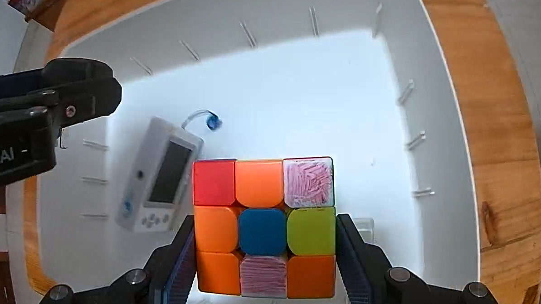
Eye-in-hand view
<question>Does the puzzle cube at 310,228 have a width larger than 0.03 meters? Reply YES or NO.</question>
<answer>NO.</answer>
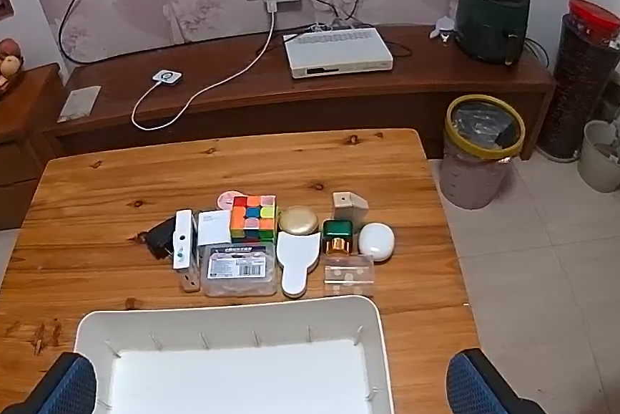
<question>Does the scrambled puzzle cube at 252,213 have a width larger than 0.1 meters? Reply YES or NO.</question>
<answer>NO.</answer>
